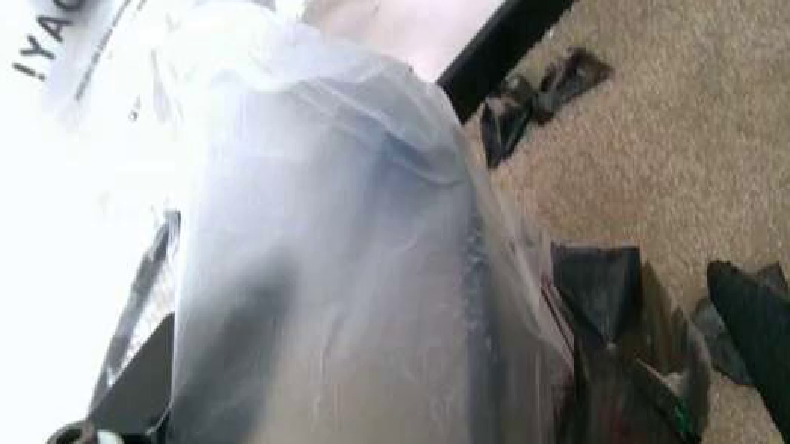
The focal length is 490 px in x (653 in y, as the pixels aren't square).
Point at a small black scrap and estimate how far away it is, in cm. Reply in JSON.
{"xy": [518, 104], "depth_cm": 47.0}
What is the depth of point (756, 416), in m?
0.300
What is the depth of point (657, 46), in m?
0.398
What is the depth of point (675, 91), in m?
0.381
